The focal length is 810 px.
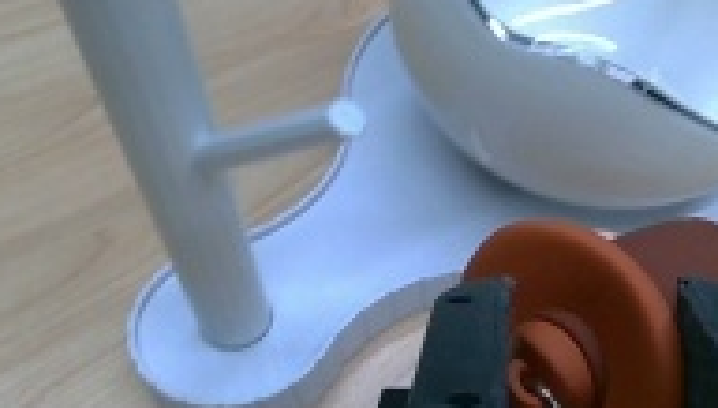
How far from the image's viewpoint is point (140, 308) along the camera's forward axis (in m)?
0.244

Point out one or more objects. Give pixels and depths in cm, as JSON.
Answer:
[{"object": "brown keychain charm", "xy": [618, 349], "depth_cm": 8.4}]

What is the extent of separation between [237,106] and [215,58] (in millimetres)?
29

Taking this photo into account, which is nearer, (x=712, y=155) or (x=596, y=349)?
(x=596, y=349)

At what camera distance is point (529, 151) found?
219 mm

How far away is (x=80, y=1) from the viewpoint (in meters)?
0.155

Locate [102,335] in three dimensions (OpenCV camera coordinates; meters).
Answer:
(-0.074, 0.040, 0.256)

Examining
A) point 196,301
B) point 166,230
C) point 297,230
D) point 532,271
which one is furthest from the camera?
point 297,230

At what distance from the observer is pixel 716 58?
0.268 metres

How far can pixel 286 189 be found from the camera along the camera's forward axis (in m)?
0.290

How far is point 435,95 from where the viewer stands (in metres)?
0.233

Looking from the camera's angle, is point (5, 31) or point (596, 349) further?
point (5, 31)

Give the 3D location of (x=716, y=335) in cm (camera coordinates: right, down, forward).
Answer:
(3.6, 1.3, 7.6)

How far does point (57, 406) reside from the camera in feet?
0.792

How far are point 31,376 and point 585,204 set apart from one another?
168 millimetres

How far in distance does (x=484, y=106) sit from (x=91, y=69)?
0.313 feet

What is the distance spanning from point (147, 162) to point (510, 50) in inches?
3.37

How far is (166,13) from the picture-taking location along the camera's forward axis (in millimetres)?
162
